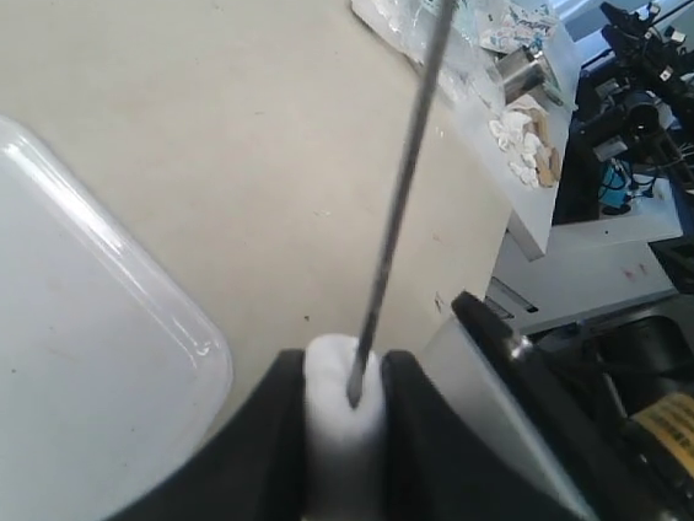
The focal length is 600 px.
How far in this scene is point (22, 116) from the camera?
0.318m

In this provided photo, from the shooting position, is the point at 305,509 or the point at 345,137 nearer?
the point at 305,509

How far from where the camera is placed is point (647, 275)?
5.009ft

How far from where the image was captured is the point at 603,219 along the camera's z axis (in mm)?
1579

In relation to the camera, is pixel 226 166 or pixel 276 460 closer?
pixel 276 460

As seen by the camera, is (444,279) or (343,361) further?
(444,279)

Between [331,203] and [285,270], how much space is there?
0.102 metres

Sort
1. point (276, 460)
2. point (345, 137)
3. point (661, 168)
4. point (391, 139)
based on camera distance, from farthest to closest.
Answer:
point (661, 168)
point (391, 139)
point (345, 137)
point (276, 460)

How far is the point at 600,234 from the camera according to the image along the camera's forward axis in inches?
60.64

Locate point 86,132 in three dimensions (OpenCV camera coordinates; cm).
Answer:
(-15.0, -7.4, 34.5)

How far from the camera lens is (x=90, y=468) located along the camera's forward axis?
0.269m

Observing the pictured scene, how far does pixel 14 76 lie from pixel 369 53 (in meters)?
0.451

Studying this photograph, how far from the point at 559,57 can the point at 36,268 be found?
5.411ft

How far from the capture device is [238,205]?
416 millimetres

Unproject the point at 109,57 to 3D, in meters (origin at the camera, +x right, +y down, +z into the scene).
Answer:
(-0.152, -0.131, 0.384)

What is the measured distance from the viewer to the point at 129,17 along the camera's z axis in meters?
0.414

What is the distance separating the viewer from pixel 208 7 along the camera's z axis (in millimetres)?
492

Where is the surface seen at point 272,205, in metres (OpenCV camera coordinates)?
(-0.055, -0.040, 0.444)

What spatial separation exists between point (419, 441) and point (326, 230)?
0.402 m

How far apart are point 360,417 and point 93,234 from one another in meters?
0.252

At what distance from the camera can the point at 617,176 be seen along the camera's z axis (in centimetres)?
144.4

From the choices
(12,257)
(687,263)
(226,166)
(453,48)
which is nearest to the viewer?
(12,257)

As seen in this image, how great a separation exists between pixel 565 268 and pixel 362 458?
156.3 cm
